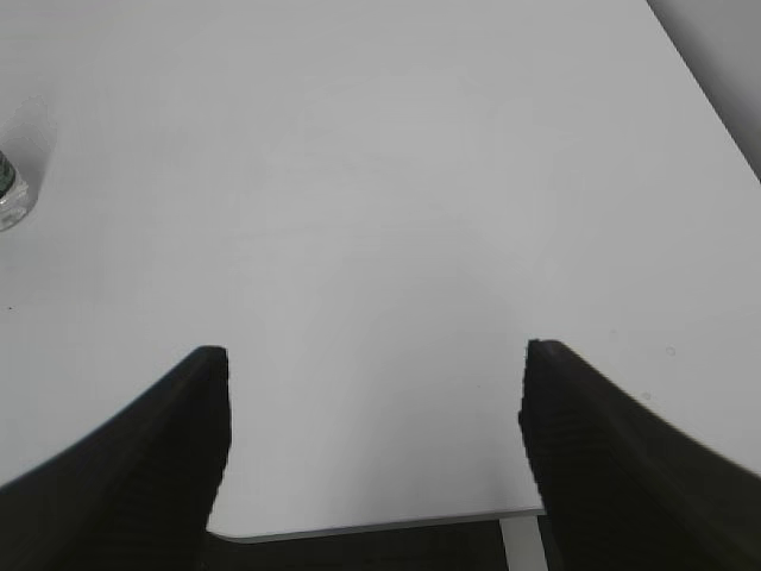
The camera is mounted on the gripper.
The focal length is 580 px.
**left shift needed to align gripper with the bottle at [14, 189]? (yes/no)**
yes

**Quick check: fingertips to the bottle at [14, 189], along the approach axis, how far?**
Around 324 mm to go.

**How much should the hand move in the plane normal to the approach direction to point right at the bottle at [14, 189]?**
Move the gripper 261 mm left and 56 mm down.

